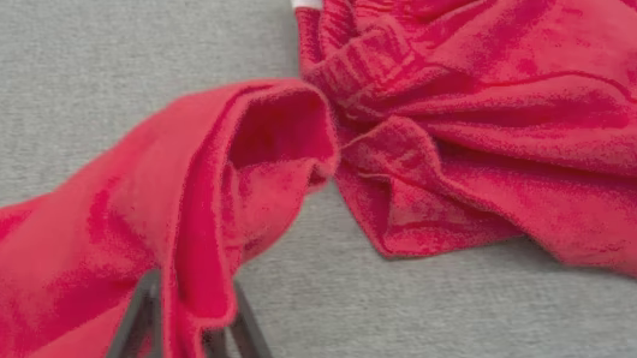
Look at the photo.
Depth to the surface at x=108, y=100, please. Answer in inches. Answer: 8.7 inches
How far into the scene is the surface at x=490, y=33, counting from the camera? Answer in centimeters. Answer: 19.7 centimeters
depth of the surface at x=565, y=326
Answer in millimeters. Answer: 197 millimeters
